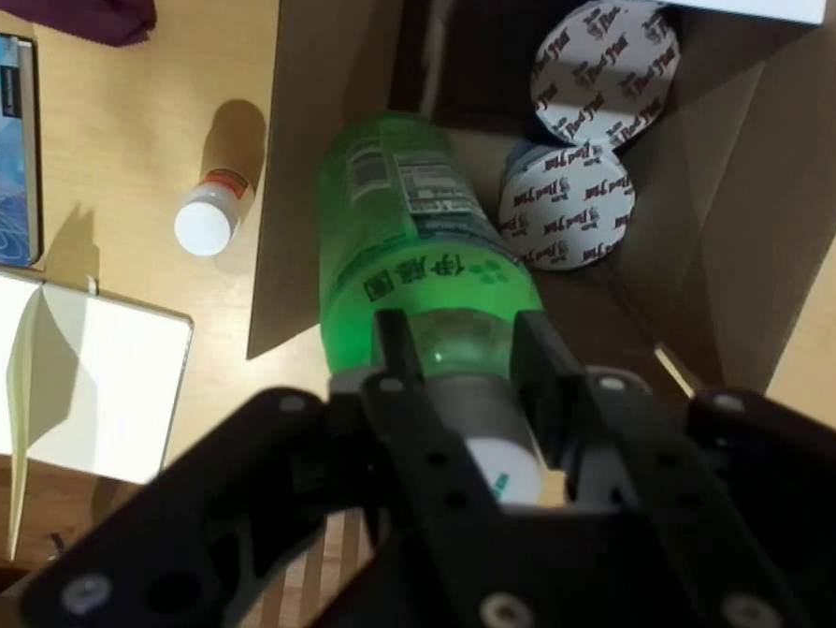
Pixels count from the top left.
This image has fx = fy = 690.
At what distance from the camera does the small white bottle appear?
Approximately 20.3 inches.

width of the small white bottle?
Approximately 1.7 inches.

